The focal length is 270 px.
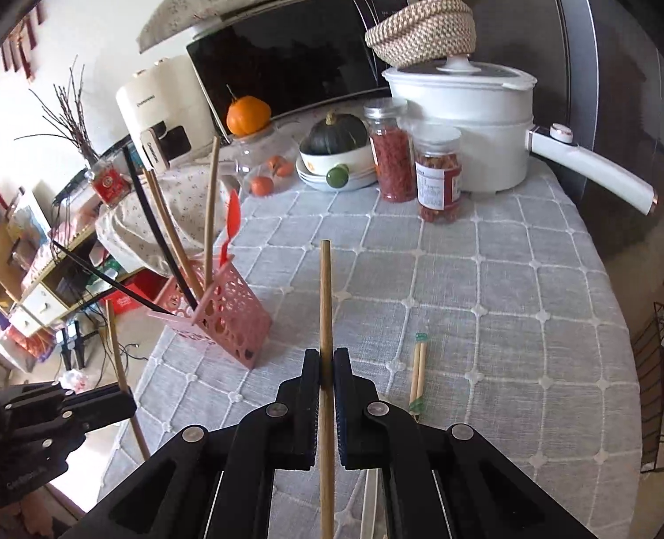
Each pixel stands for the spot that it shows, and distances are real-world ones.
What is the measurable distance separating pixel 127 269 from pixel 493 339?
92.9 cm

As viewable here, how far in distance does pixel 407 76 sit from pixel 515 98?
14.0 cm

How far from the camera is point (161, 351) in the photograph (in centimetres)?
30.9

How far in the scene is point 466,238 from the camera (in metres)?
0.305

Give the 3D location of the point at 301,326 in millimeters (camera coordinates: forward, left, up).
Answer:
(284, 33, -61)

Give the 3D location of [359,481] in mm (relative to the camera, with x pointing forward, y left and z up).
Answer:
(163, -23, -164)

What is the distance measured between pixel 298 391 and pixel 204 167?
2.002 feet

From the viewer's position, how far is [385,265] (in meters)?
0.311

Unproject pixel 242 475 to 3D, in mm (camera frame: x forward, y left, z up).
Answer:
(47, 21, -48)

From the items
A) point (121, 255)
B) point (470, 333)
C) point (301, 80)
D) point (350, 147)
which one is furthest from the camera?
point (121, 255)

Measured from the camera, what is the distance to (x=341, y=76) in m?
0.459

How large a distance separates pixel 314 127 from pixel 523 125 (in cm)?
33.0

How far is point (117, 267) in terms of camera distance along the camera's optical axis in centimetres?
67.9

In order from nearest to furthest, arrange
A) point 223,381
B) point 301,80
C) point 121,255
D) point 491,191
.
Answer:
1. point 223,381
2. point 491,191
3. point 301,80
4. point 121,255

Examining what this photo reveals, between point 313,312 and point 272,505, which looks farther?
point 313,312

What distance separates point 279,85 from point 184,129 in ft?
0.824

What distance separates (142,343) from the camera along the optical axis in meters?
0.774

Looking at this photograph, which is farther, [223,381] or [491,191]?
[491,191]

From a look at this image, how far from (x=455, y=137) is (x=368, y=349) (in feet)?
0.799

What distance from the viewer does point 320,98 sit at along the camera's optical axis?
489mm

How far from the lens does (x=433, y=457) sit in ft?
0.197

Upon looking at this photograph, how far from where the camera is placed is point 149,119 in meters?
0.459

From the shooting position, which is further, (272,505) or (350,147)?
(350,147)
